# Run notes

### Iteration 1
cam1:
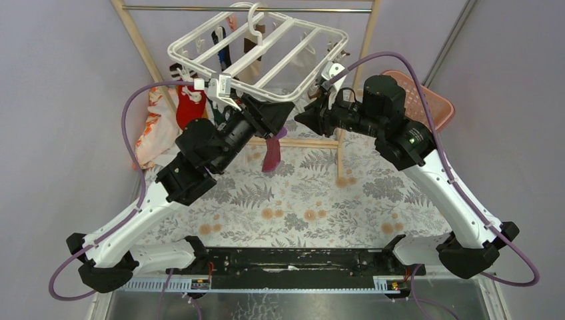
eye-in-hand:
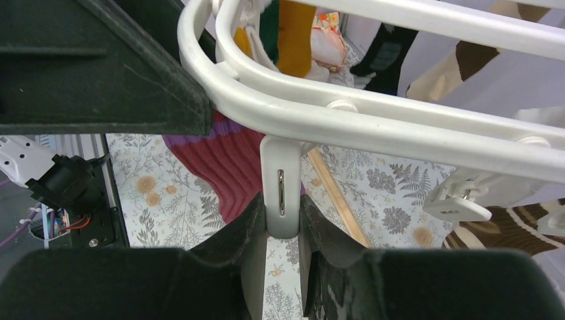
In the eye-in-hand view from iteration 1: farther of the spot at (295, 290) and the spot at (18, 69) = spot at (295, 290)
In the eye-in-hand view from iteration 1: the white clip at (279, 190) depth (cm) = 11.6

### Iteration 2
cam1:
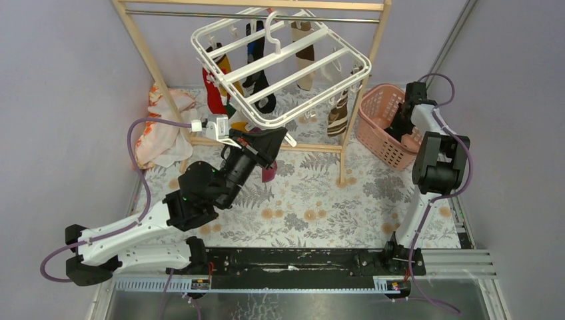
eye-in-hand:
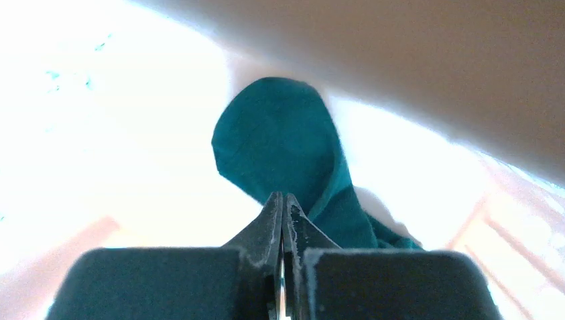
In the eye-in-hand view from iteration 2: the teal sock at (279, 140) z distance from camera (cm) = 17.9
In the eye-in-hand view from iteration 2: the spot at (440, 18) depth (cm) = 14.7
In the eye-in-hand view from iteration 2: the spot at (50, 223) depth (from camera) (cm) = 22.8
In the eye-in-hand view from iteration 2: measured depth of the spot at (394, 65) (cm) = 15.9
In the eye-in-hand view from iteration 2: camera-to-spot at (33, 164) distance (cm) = 20.9
